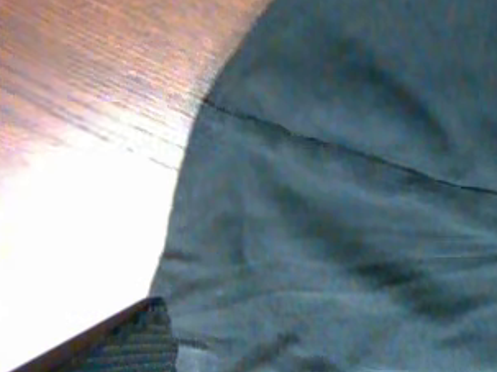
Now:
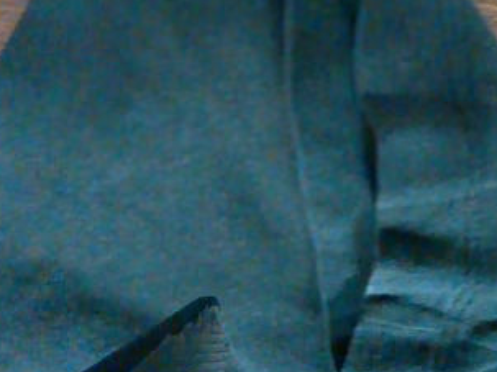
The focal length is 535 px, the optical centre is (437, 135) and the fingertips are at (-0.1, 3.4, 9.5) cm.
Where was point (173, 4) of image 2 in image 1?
out of view
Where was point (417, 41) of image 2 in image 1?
out of view
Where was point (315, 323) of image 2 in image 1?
out of view
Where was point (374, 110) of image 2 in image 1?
out of view
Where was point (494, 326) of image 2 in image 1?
out of view
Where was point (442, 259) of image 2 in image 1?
out of view
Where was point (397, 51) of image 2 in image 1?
out of view
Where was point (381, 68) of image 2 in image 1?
out of view
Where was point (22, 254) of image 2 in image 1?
[345, 30]
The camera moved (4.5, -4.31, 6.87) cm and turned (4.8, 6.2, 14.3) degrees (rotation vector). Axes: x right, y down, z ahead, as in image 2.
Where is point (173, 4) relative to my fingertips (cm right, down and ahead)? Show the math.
Match in image 1: out of view, so can't triangulate
Depth ≈ 12.8 cm
Right of the camera = (x − centre x) × depth ÷ focal length = (173 − 437) × 12.8 ÷ 535 = -6.3 cm
Down from the camera = (y − centre y) × depth ÷ focal length = (4 − 135) × 12.8 ÷ 535 = -3.1 cm
Offset = (right, down, depth) − fingertips = (-6.3, -3.1, 12.8) − (-0.1, 3.4, 9.5) = (-6.2, -6.5, 3.3) cm
Between the fingers? no
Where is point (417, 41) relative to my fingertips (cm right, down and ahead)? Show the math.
Match in image 1: out of view, so can't triangulate
Depth ≈ 12.6 cm
Right of the camera = (x − centre x) × depth ÷ focal length = (417 − 437) × 12.6 ÷ 535 = -0.5 cm
Down from the camera = (y − centre y) × depth ÷ focal length = (41 − 135) × 12.6 ÷ 535 = -2.2 cm
Offset = (right, down, depth) − fingertips = (-0.5, -2.2, 12.6) − (-0.1, 3.4, 9.5) = (-0.4, -5.6, 3.1) cm
Between the fingers? no
